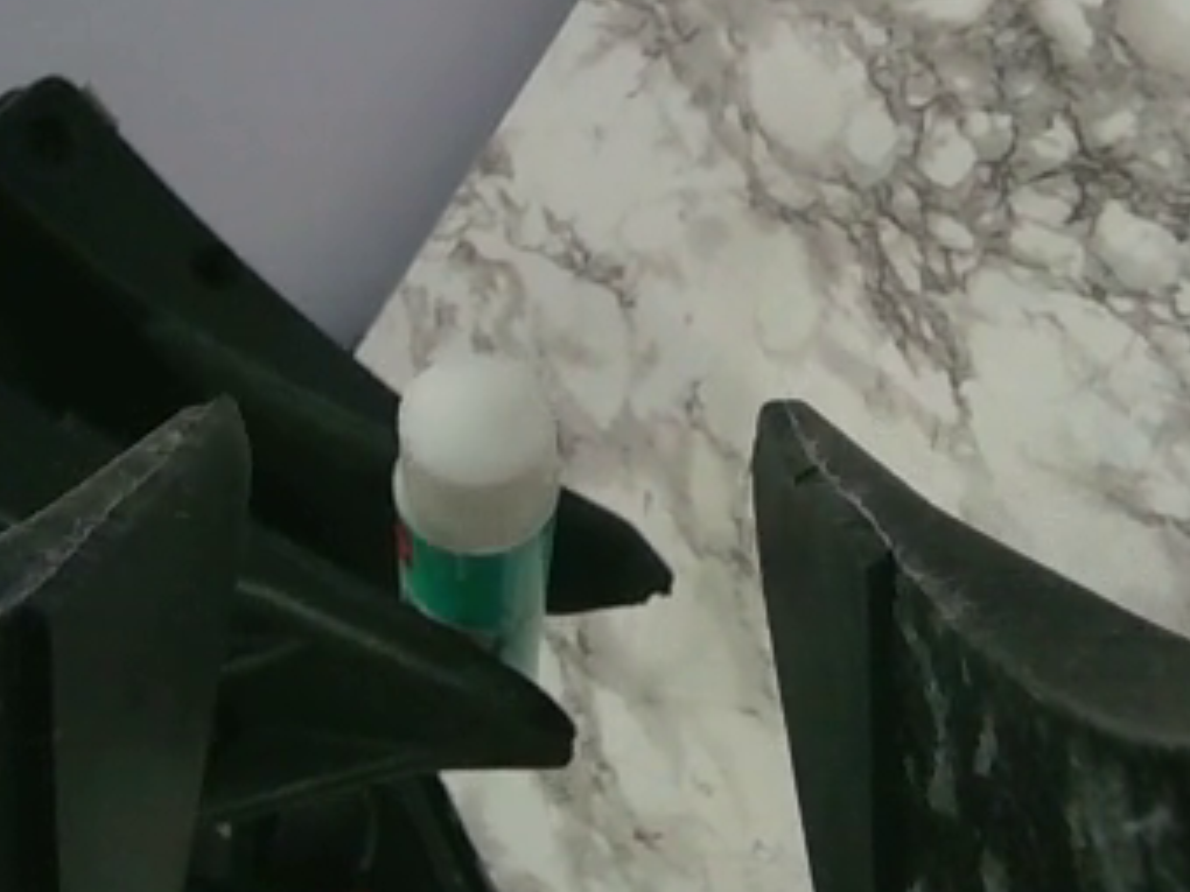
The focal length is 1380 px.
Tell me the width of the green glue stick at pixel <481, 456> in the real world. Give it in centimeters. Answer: Approx. 2 cm.
